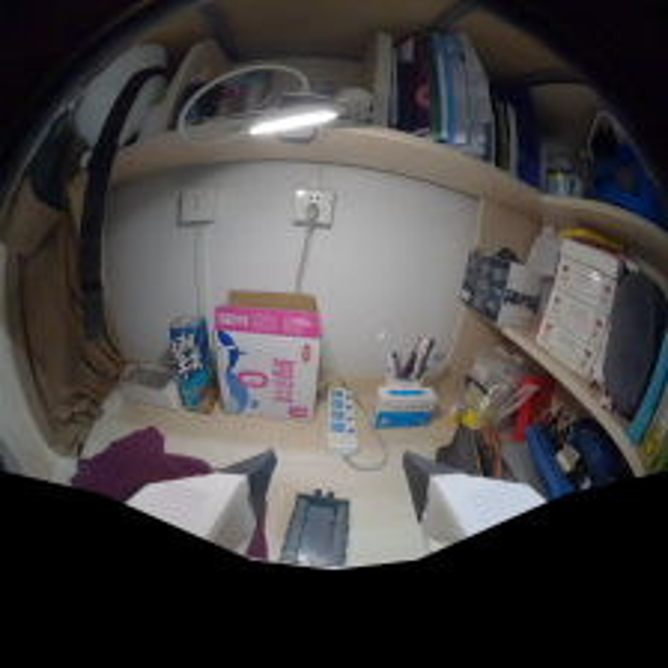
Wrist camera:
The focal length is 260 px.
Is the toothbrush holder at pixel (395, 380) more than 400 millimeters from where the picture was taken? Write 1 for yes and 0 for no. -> 1
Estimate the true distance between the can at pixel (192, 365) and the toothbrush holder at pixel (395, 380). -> 47.6 centimeters
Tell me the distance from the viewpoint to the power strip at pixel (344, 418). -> 58.3 centimeters
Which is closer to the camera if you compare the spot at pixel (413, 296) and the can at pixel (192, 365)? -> The can at pixel (192, 365)
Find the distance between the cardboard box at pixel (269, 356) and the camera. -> 52.7 centimeters
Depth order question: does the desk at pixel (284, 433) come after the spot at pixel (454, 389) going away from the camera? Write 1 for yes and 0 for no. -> 0
